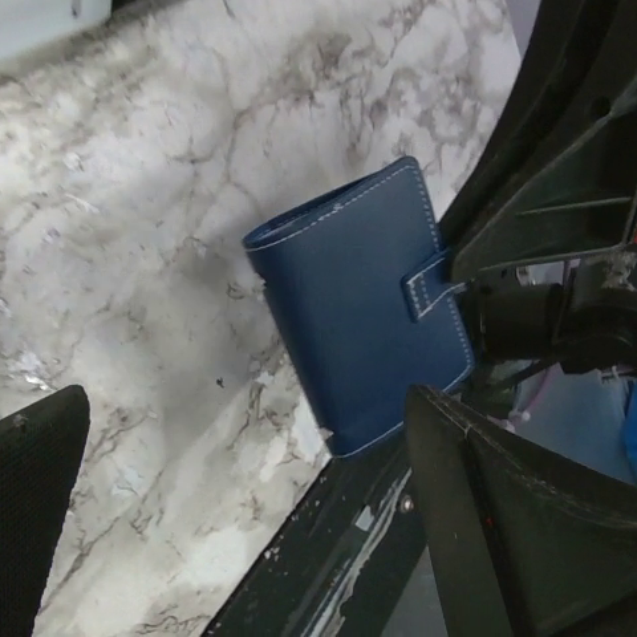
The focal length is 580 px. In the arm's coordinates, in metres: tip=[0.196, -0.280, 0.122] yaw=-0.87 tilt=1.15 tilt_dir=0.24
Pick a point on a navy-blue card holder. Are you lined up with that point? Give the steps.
Navy-blue card holder: pixel (348, 258)
Spot straight below the gripper: (49, 389)
Error right in the picture ≈ 0.065 m
Error up in the picture ≈ 0.049 m
Picture right, in the arm's axes = (cos(yaw), sin(yaw)) = (cos(-0.87), sin(-0.87)) = (0.645, -0.764)
Picture up, in the arm's axes = (-sin(yaw), cos(yaw)) = (0.764, 0.645)
Move = error right · picture right + error up · picture up = 0.065 · (0.645, -0.764) + 0.049 · (0.764, 0.645) = (0.079, -0.018) m
Goal = tip + move = (0.196, -0.280) + (0.079, -0.018) = (0.275, -0.298) m
Length of the move = √(0.079² + (-0.018)²) = 0.081 m
Lined up (within 0.02 m)? 0.081 ≥ 0.02, so no
